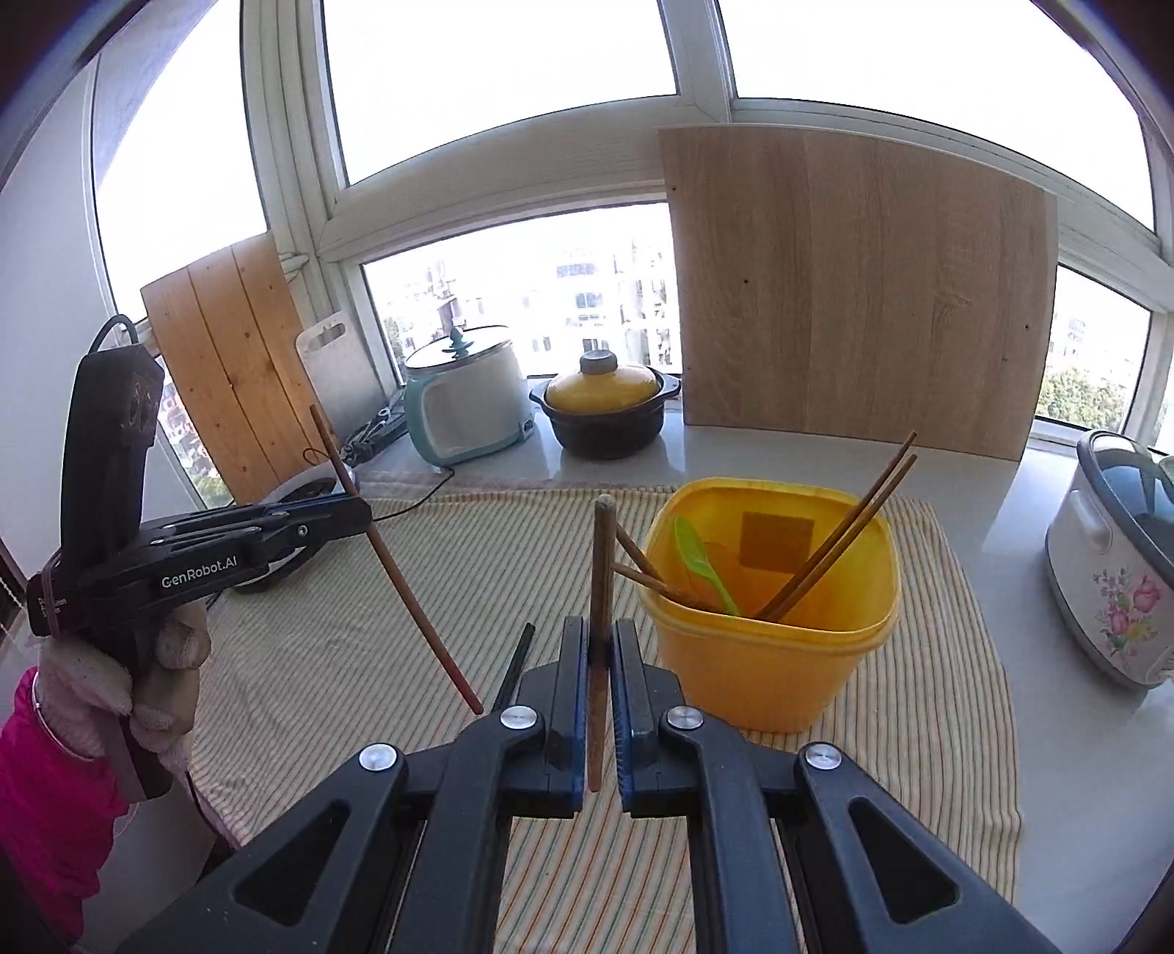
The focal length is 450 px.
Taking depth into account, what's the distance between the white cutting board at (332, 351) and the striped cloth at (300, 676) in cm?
61.0cm.
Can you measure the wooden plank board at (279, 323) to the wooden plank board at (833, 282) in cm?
84.2cm.
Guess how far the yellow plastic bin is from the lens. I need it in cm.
22.1cm.
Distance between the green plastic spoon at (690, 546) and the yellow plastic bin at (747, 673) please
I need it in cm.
9.1cm.
